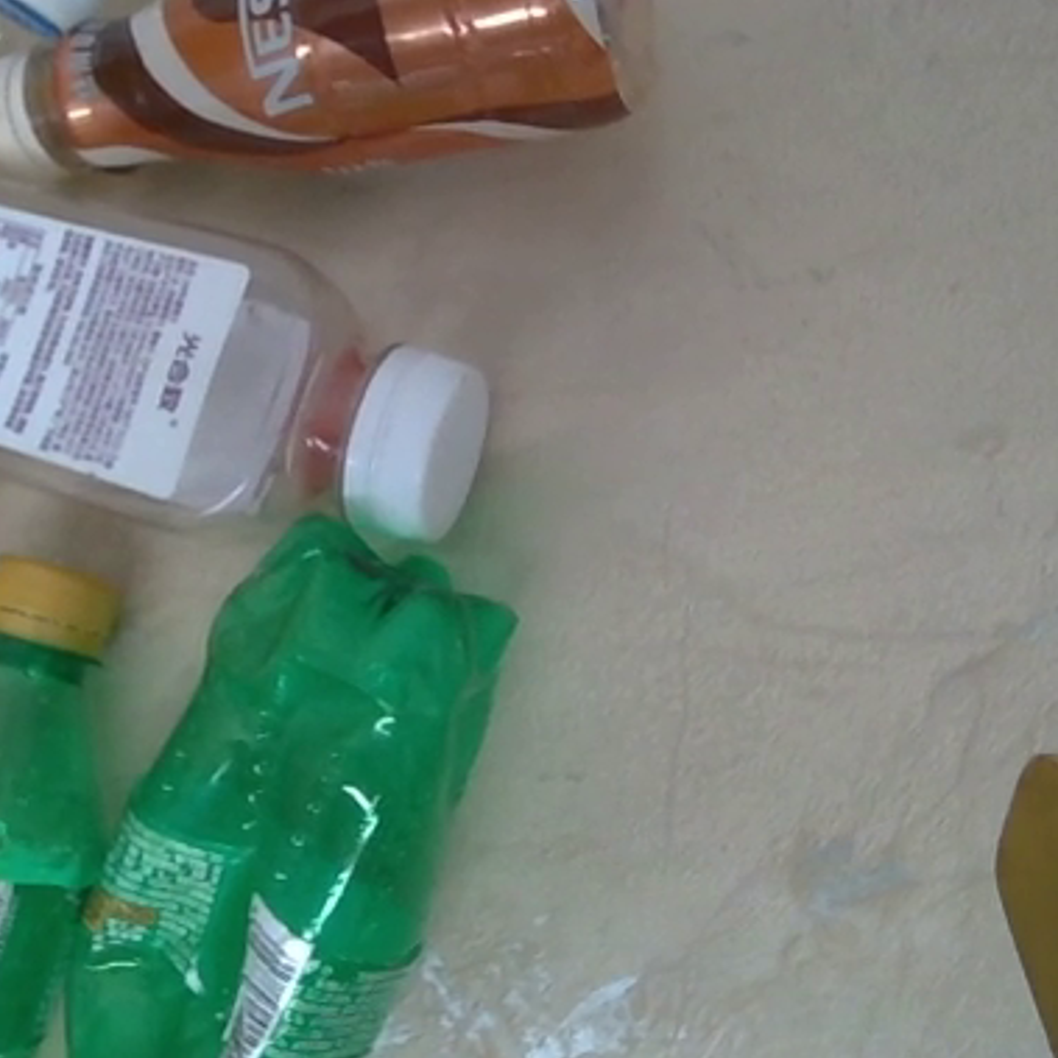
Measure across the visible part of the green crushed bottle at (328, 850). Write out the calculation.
Physical span ≈ 6.2 cm
Edge pixels: (146, 778), (431, 892)
Apparent span = √((431 − 146)² + (892 − 778)²) = 307 px
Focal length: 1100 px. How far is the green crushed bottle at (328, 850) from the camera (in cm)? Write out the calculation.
Distance from the camera = focal length × physical span ÷ apparent span = 1100 × 6.2 ÷ 307 = 22.2 cm
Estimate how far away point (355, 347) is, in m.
0.239
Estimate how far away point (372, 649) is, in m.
0.201
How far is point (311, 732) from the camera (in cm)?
20.3
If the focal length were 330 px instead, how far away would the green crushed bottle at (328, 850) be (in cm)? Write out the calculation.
Distance from the camera = focal length × physical span ÷ apparent span = 330 × 6.2 ÷ 307 = 6.7 cm
